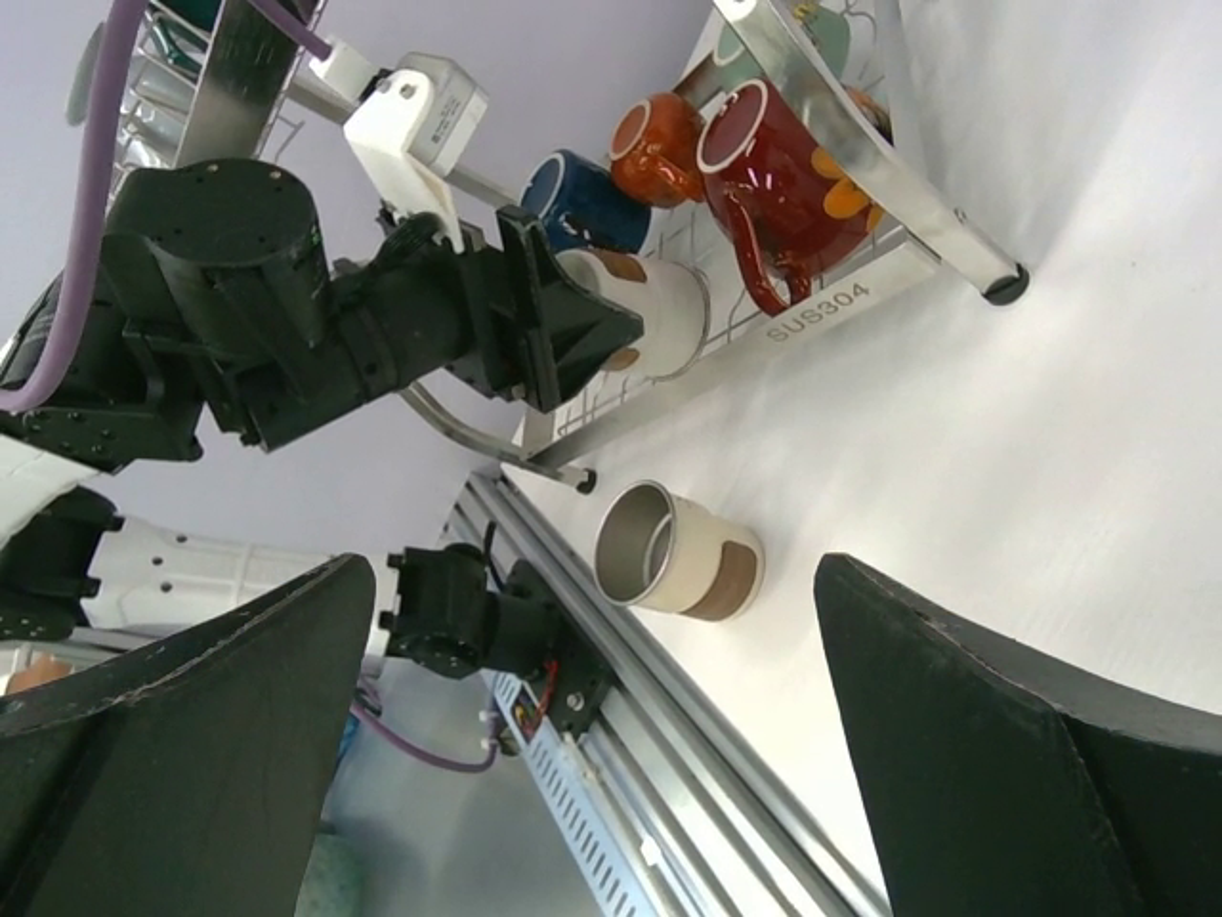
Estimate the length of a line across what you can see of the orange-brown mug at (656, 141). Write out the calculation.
True size ≈ 8.1 cm
Endpoints: (656, 94), (656, 207)
Size in pixels = 207 - 94 = 113 px
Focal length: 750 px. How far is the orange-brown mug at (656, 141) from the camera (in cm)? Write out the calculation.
Distance = focal length · true size / size in pixels = 750 · 8.1 / 113 = 53.8 cm
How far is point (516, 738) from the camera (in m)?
0.638
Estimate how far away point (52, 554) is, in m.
0.451
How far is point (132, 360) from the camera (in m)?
0.288
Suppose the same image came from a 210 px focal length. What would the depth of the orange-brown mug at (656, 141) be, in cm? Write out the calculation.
Distance = focal length · true size / size in pixels = 210 · 8.1 / 113 = 15.1 cm
